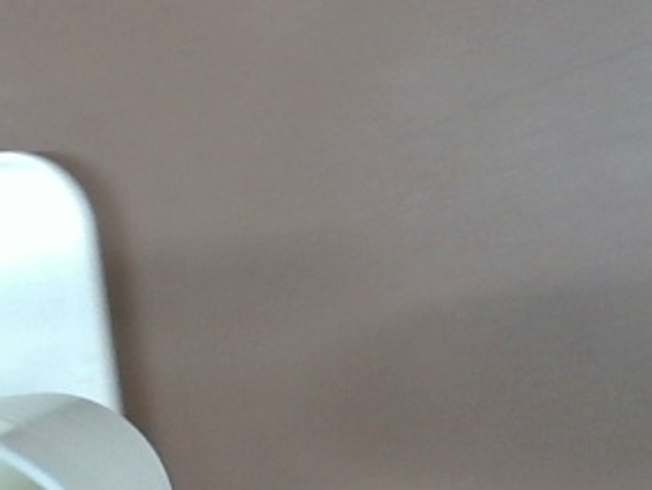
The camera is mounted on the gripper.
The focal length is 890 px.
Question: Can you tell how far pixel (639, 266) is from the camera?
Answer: 33.4 centimetres

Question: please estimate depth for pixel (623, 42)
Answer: 33.1 centimetres

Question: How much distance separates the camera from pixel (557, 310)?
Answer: 33.5 centimetres

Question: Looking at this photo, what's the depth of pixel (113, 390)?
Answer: 33.7 centimetres

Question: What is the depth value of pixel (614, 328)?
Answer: 33.5 centimetres

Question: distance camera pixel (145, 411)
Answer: 34.0 centimetres

